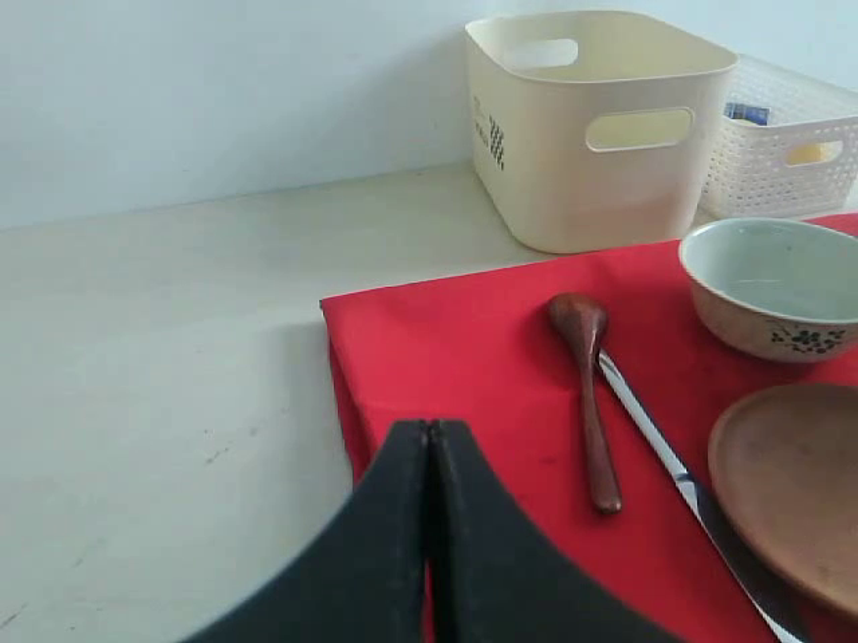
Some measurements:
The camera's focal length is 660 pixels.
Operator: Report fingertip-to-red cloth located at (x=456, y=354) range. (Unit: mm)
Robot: 303 millimetres.
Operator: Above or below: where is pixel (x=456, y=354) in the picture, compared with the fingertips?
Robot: Above.
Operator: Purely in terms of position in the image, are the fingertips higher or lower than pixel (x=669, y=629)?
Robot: Higher.
